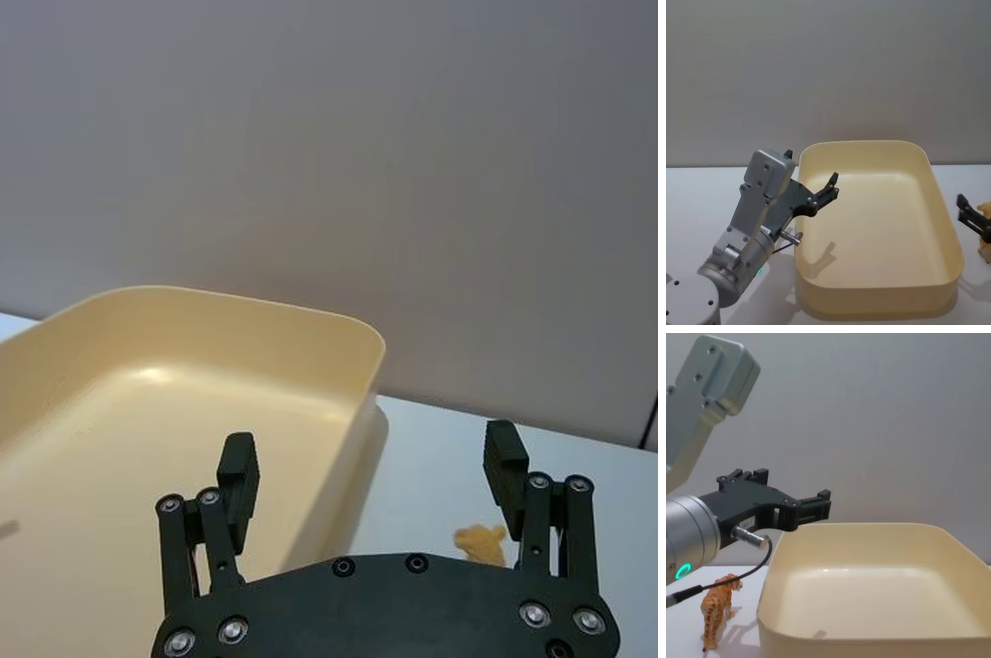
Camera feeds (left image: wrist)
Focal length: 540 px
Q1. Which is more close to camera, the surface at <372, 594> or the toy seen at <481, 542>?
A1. the surface at <372, 594>

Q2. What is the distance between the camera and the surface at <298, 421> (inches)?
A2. 17.2 in

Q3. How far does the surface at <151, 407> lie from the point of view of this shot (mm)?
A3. 444 mm

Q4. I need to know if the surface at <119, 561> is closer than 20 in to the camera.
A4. yes

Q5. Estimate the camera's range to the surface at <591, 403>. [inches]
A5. 16.9 in

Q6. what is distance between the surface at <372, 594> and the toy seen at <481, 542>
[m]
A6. 0.172 m

